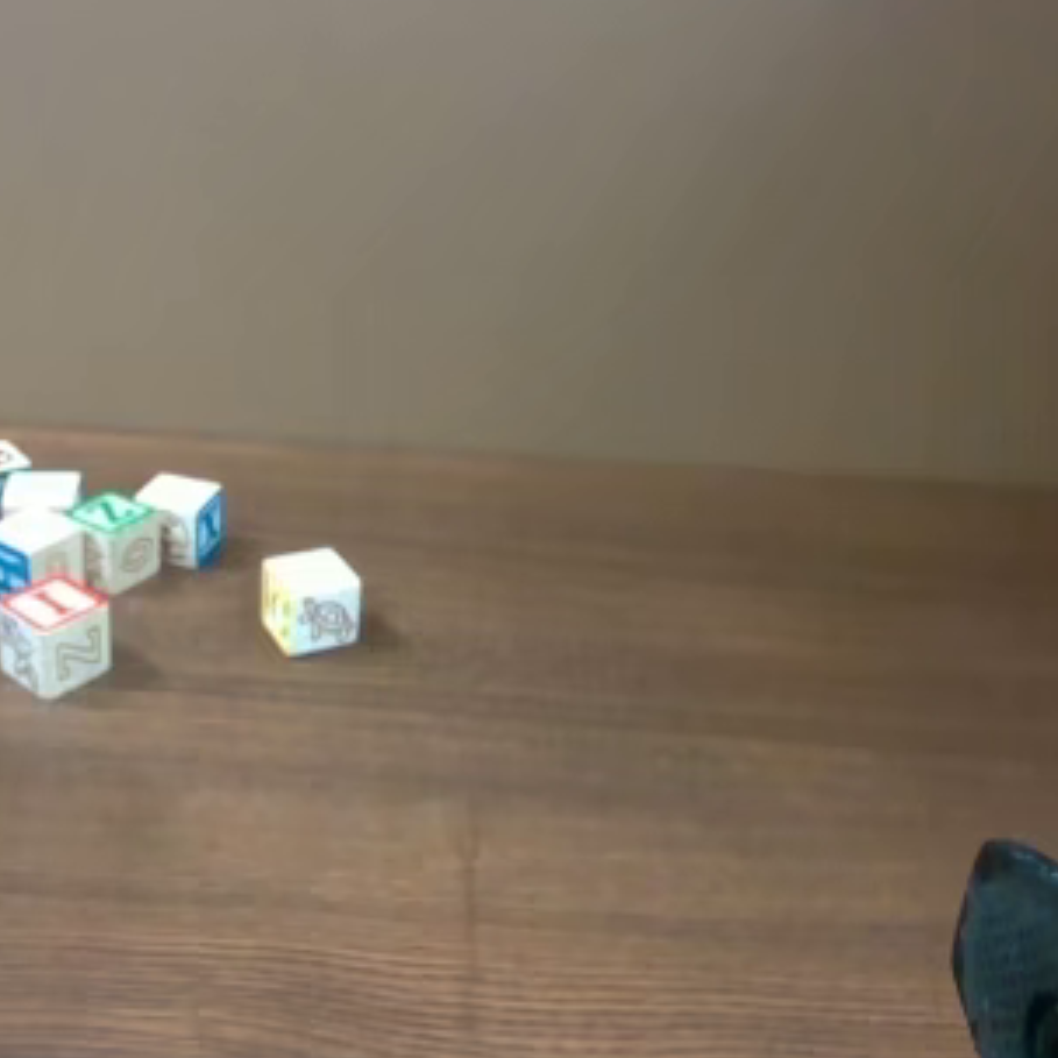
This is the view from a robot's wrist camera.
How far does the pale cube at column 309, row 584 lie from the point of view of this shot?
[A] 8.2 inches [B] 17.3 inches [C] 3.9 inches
[B] 17.3 inches

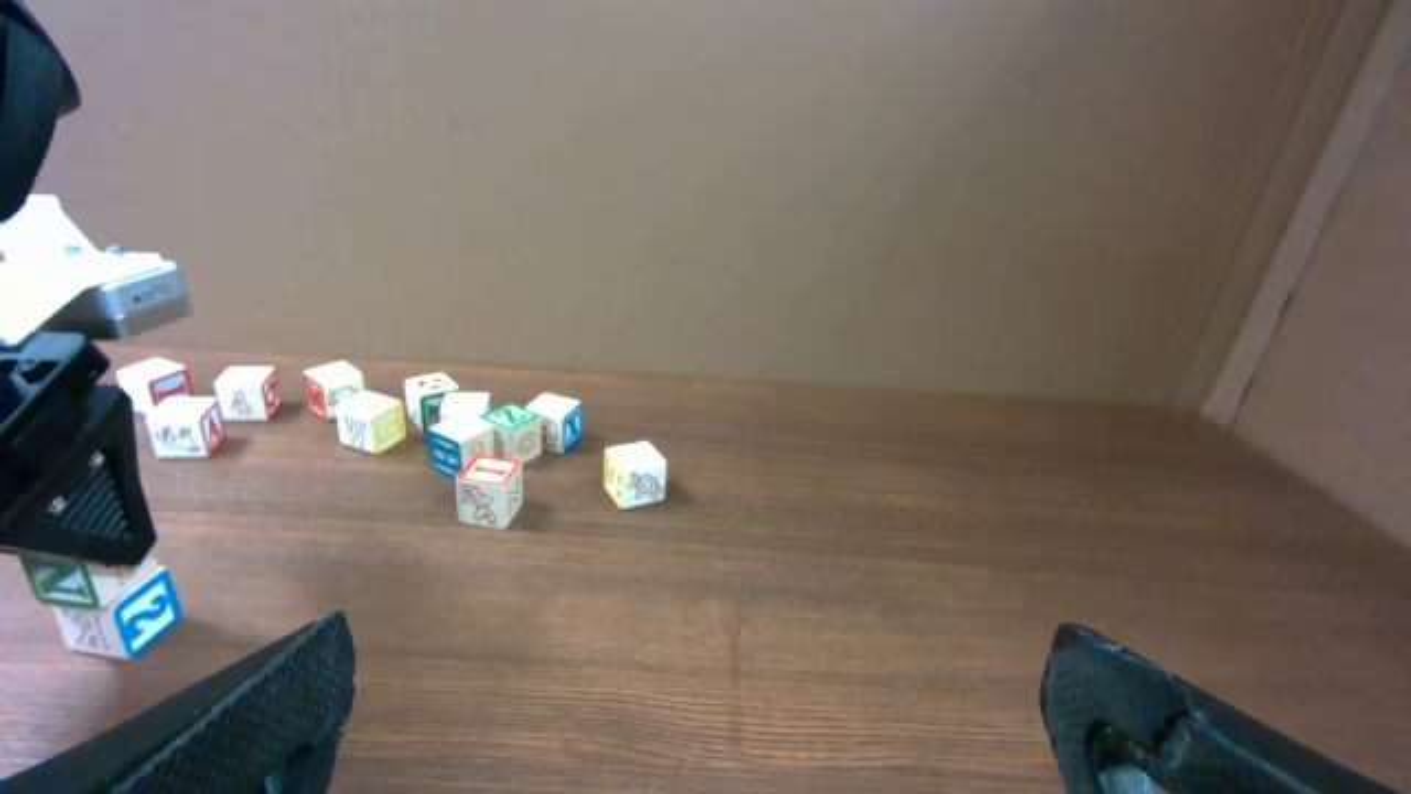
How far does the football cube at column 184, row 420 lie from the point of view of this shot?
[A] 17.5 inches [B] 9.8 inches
[A] 17.5 inches

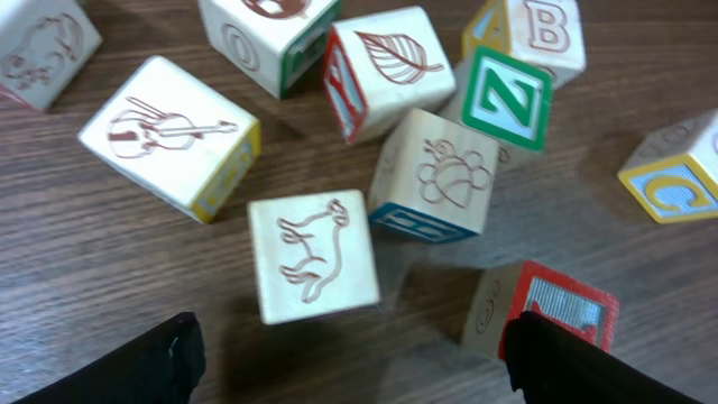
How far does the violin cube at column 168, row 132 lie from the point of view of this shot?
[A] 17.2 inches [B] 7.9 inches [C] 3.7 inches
[C] 3.7 inches

